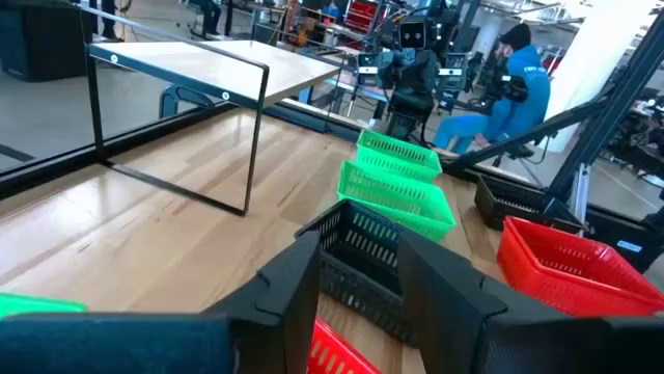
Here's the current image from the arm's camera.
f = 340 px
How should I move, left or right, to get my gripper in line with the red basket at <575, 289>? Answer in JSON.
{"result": "right"}
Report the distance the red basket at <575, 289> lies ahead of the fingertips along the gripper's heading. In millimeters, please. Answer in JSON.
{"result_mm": 210}
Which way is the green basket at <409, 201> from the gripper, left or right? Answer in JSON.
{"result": "right"}
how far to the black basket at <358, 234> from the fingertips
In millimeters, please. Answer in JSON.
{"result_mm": 299}
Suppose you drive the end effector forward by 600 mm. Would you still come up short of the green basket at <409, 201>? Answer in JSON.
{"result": false}
